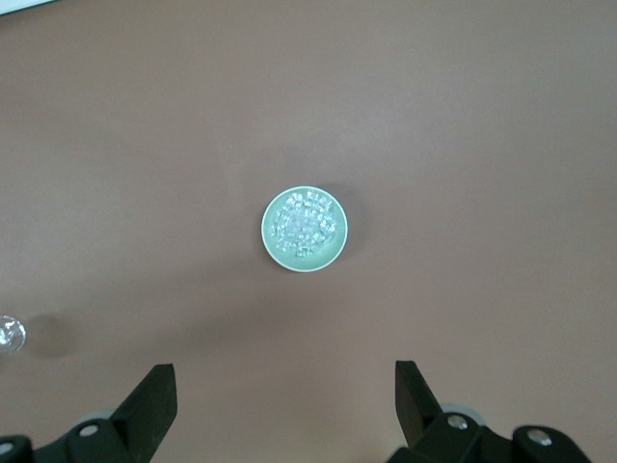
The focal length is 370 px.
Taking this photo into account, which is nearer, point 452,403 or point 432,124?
point 432,124

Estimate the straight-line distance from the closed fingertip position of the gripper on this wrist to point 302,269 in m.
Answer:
0.44

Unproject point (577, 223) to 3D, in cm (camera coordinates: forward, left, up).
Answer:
(62.9, -45.5, 1.7)

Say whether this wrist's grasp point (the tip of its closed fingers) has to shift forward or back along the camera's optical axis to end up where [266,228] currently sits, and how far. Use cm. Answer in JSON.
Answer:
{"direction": "forward", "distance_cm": 43.3}

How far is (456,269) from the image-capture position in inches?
25.20

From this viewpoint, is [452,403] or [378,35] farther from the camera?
[452,403]

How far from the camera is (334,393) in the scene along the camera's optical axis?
0.67 m

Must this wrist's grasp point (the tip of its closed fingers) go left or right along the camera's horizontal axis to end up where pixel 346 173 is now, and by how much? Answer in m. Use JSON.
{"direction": "right", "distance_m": 0.070}

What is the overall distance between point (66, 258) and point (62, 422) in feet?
1.00

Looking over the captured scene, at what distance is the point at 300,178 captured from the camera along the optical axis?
0.62 meters

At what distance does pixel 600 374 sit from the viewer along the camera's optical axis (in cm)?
66.3

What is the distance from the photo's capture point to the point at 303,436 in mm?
680

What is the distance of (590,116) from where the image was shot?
1.992 ft

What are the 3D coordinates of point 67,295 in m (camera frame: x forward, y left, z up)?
(0.650, 0.427, -0.110)

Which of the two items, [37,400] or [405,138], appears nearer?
[405,138]

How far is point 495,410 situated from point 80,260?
785 mm

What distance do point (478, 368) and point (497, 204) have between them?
0.962 ft

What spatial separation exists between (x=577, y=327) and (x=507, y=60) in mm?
475

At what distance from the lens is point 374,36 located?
23.38 inches

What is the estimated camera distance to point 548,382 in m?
0.67

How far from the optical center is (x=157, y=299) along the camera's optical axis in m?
0.65

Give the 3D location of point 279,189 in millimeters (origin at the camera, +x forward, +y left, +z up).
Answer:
(625, 53, 73)

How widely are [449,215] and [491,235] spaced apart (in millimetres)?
80

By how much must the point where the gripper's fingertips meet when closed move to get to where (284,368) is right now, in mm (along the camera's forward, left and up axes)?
(500, 35, -182)

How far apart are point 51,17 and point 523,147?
0.79m
